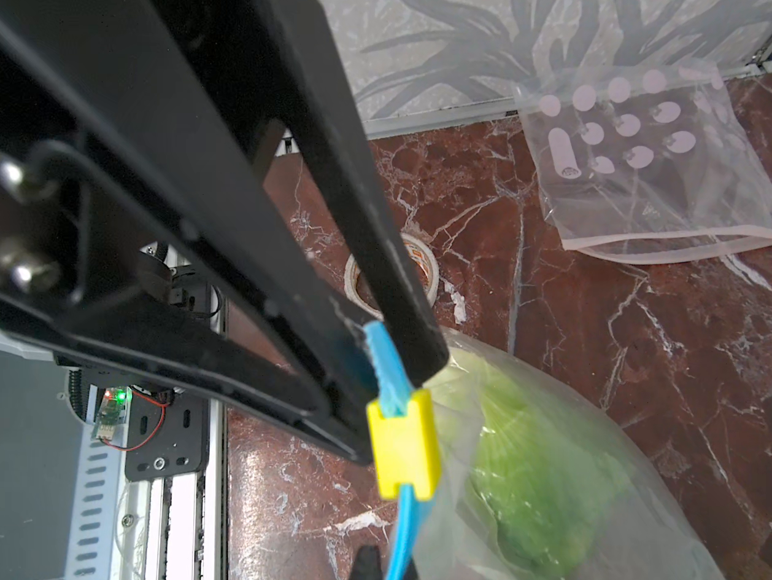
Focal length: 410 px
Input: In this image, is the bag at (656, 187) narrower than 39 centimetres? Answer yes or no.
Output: yes
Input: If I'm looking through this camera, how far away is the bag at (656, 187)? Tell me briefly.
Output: The estimated depth of the bag at (656, 187) from the camera is 42.8 centimetres.
